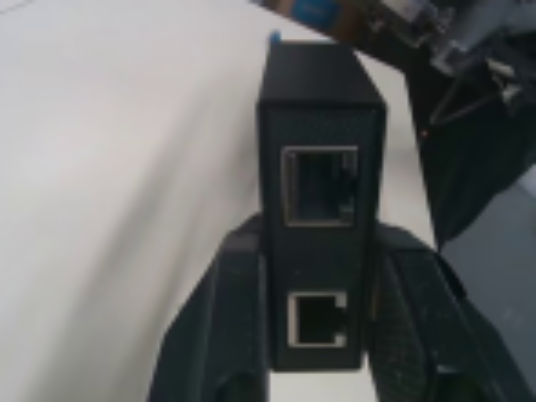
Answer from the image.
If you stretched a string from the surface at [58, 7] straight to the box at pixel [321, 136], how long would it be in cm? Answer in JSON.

{"result_cm": 40.8}

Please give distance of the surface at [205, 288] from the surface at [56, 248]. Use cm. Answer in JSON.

{"result_cm": 17.7}

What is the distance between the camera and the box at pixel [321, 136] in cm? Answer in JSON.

{"result_cm": 7.3}

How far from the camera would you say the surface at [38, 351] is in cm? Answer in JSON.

{"result_cm": 18.3}

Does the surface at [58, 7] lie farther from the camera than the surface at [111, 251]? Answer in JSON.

{"result": true}

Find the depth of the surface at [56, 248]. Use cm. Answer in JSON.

{"result_cm": 22.1}

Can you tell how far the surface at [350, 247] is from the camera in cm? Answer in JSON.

{"result_cm": 8.0}

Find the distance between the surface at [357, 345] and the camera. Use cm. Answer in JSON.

{"result_cm": 8.8}

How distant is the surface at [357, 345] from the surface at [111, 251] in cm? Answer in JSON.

{"result_cm": 17.5}

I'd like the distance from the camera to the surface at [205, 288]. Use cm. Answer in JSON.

{"result_cm": 7.1}

